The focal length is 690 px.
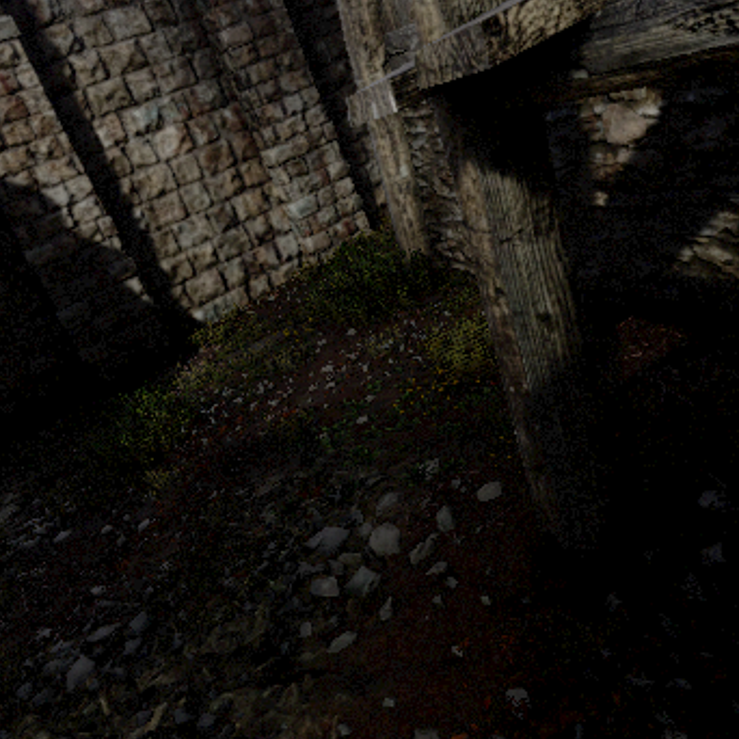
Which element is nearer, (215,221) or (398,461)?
(398,461)

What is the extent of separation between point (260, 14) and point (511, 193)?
945cm

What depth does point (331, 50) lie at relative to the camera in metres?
11.9

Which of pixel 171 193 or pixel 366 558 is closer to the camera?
pixel 366 558

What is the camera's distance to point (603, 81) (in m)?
2.15

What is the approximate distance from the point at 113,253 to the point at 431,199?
4827mm

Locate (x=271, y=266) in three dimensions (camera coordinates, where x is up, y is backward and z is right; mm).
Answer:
(1823, -11898, -1741)

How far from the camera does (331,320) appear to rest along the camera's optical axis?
8.78 m

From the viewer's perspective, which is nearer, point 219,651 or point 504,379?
point 504,379

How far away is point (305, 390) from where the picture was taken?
7316 millimetres

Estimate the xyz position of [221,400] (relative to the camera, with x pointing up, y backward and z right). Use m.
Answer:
(-0.34, -7.85, -1.71)

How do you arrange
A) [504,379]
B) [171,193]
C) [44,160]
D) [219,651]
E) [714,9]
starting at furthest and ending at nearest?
1. [171,193]
2. [44,160]
3. [219,651]
4. [504,379]
5. [714,9]

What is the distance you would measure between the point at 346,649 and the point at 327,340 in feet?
16.2

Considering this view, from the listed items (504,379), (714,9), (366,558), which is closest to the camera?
(714,9)

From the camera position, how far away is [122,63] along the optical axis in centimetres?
982

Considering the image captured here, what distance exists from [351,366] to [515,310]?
4.31 metres

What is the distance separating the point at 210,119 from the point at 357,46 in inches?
159

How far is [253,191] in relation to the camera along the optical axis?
1147 cm

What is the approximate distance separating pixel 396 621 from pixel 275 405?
142 inches

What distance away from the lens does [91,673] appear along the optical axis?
441 cm

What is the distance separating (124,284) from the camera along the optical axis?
395 inches

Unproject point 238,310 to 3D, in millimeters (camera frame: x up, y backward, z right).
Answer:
(1011, -11305, -2194)

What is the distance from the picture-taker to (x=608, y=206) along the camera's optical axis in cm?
574
